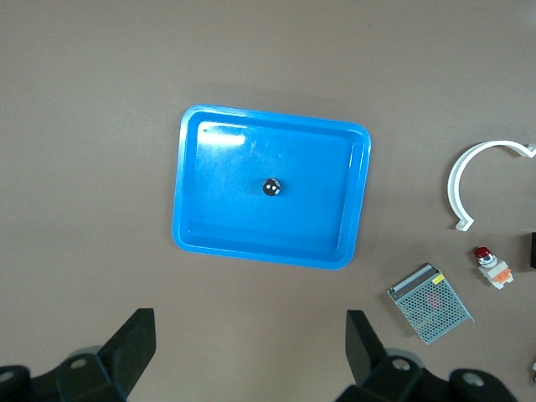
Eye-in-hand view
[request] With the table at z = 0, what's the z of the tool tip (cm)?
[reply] 44.8
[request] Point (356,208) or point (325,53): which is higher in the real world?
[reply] point (356,208)
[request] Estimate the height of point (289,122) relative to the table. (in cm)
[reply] 3.0
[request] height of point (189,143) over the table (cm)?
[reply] 1.9
